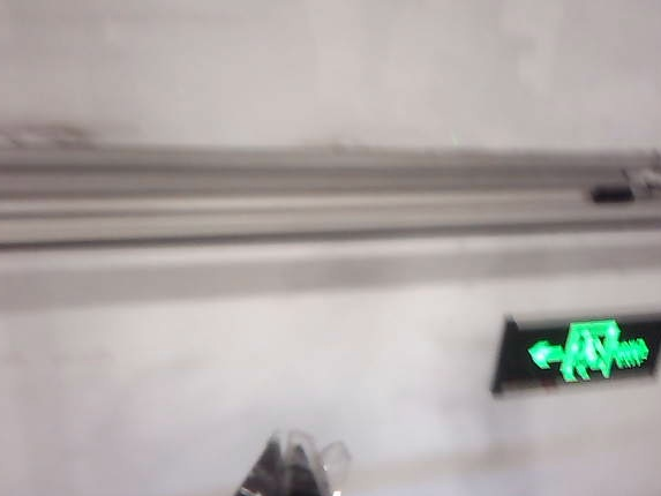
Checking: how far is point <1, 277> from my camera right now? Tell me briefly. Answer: The depth is 38 cm.
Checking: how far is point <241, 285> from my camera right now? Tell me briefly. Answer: The depth is 43 cm.
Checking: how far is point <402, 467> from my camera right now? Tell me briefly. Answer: The depth is 57 cm.
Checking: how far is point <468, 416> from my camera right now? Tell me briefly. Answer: The depth is 57 cm.
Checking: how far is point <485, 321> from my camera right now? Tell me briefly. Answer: The depth is 52 cm.
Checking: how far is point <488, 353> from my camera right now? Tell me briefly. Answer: The depth is 54 cm.
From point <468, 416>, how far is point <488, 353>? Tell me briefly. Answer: It's about 8 cm.
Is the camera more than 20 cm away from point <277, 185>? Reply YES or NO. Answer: YES
